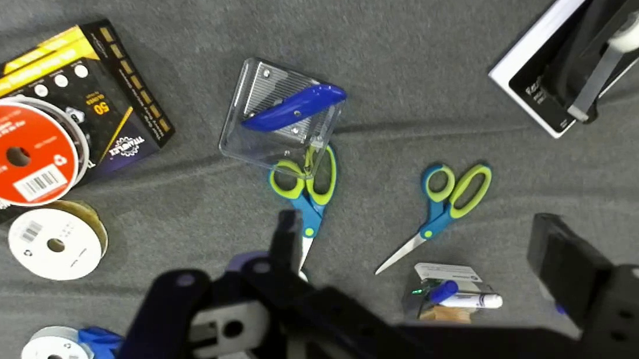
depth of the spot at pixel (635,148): 20.6 inches
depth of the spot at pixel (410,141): 20.0 inches
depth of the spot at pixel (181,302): 3.9 inches
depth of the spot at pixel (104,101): 16.4 inches
